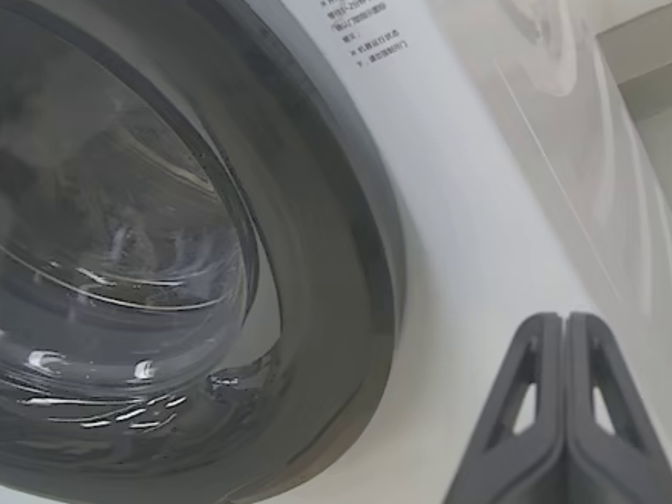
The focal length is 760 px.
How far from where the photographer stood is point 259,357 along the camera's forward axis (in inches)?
19.45

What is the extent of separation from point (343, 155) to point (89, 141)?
0.216 meters

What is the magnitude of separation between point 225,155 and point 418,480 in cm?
29.4

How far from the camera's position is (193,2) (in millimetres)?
342

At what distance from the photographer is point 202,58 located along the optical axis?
1.192ft

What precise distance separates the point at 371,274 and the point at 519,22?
20.0cm

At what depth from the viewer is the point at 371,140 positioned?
0.398 metres

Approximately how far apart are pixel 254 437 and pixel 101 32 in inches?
10.38

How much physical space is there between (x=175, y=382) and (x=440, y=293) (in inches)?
8.05

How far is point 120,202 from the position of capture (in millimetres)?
553

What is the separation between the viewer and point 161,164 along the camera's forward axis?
519mm

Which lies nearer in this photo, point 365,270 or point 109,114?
point 365,270

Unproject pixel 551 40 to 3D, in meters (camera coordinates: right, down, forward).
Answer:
(0.159, -0.160, 0.541)

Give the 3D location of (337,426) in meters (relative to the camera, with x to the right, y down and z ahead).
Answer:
(0.002, 0.107, 0.479)

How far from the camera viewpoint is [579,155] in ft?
1.641

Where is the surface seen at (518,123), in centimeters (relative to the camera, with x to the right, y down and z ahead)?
(10.0, -7.2, 40.8)

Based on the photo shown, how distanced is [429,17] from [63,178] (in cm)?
30.4

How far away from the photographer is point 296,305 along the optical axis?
44.9 centimetres

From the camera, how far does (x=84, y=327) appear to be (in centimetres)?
60.9
